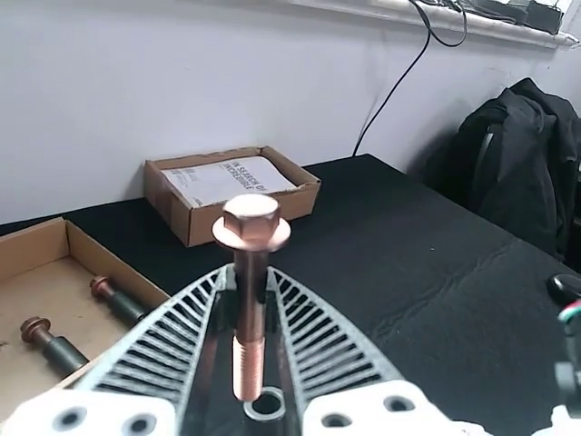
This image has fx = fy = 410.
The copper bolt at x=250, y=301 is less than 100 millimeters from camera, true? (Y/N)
N

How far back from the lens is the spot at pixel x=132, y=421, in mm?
It's about 72 millimeters away.

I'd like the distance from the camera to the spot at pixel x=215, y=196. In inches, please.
Close to 23.4 inches.

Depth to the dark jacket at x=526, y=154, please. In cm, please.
Close to 108.0 centimeters.

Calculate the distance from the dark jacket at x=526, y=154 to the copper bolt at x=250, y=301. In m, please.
Just about 1.160 meters.

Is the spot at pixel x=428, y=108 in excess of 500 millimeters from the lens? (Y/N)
Y

